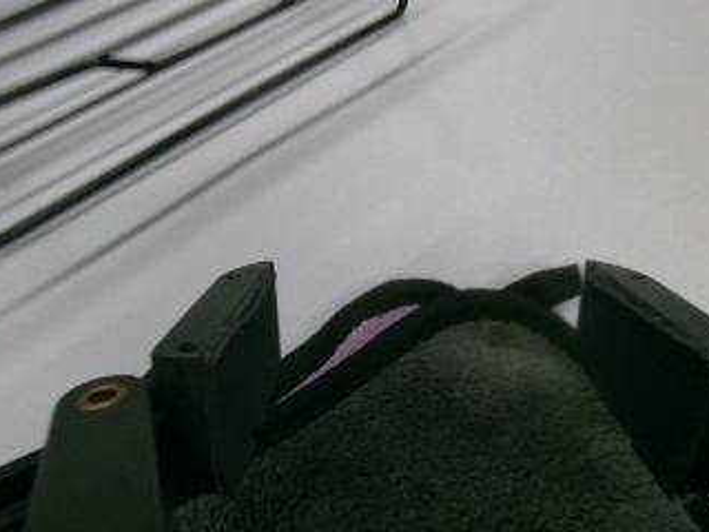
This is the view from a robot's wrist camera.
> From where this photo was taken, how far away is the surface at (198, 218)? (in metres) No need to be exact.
It's about 0.18 m away.
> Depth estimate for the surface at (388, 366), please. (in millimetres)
That's 121 mm.
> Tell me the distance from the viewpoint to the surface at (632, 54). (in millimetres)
Somewhere near 215 mm.
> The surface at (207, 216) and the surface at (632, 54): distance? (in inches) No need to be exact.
Approximately 8 in.
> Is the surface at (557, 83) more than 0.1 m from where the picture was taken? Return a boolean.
True
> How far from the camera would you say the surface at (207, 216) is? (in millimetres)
The depth is 177 mm.
